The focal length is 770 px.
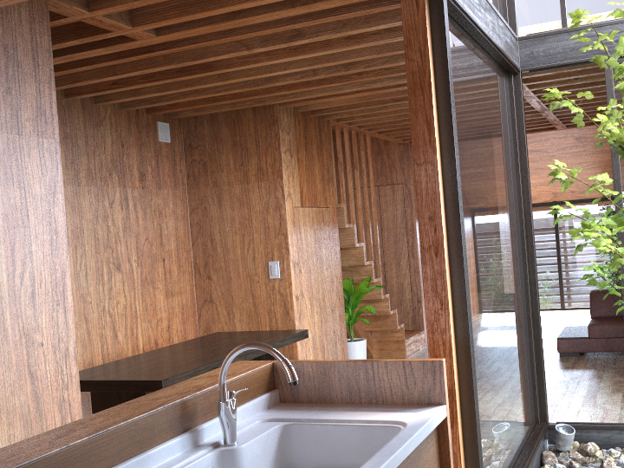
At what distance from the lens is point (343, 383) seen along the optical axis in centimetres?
237

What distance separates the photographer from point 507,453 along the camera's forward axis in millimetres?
3955

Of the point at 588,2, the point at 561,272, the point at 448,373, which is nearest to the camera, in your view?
the point at 448,373

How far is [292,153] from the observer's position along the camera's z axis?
18.9 feet

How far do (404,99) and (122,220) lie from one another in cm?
227

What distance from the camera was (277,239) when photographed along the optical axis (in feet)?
18.4

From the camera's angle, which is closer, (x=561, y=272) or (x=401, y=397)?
(x=401, y=397)

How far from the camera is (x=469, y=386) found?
3.05 metres

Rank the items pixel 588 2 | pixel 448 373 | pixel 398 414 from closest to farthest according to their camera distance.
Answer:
pixel 398 414, pixel 448 373, pixel 588 2

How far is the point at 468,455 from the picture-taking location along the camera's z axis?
10.0 ft

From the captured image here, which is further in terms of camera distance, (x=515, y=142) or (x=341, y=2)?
(x=515, y=142)

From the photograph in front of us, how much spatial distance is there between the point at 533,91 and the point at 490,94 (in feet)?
6.05

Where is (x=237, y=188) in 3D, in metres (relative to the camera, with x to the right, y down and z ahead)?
(-0.55, -0.34, 5.74)

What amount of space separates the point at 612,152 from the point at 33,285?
353 centimetres

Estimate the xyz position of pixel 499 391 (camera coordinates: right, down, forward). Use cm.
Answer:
(95, 80, 388)

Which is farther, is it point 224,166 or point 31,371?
point 224,166

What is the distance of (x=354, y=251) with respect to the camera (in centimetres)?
705

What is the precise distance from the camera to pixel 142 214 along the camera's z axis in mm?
5382

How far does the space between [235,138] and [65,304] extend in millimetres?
3094

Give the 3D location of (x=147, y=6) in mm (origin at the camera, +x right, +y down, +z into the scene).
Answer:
(-706, -978, 3325)

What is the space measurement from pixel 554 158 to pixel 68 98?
23.2ft

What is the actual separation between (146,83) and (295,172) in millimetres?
1571

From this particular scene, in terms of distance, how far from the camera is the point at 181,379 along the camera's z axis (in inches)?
147
